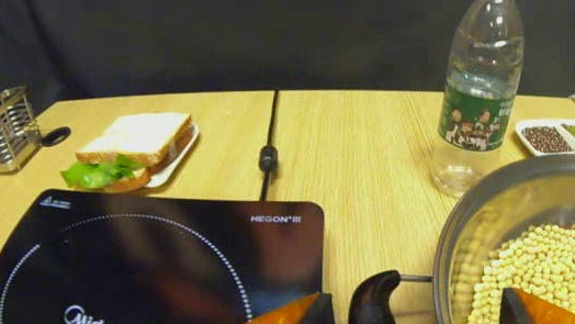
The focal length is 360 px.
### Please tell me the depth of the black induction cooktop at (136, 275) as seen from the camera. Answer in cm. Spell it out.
eighteen centimetres

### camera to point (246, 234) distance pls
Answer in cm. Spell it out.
twenty centimetres

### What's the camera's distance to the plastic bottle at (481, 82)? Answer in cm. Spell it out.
twenty-one centimetres

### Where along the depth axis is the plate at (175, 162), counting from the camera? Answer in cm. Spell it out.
thirty-three centimetres

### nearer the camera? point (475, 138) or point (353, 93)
point (475, 138)

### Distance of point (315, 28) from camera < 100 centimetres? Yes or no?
yes

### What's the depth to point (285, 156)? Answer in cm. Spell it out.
thirty-five centimetres

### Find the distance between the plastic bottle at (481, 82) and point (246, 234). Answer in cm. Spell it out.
nineteen centimetres

